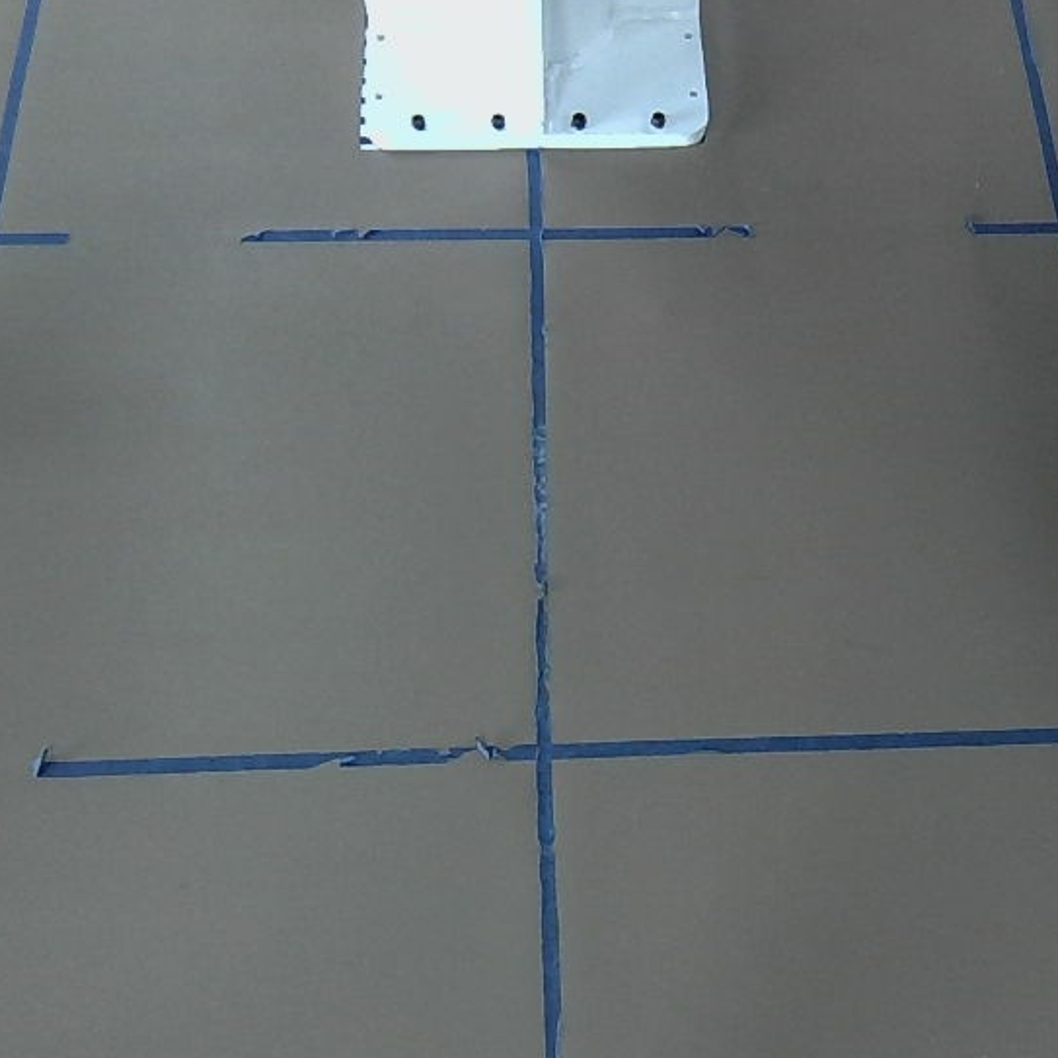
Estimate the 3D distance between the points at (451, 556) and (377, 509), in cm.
6.1
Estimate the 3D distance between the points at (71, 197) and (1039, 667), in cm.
76.7
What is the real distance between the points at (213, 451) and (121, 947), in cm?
33.2
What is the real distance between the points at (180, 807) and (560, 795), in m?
0.229
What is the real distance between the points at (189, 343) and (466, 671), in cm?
31.9
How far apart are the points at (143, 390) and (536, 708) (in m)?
0.356
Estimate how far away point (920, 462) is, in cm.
93.0
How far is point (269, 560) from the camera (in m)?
0.882
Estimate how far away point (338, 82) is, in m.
1.050
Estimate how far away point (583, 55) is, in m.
1.042
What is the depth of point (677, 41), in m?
1.066
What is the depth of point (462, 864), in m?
0.808
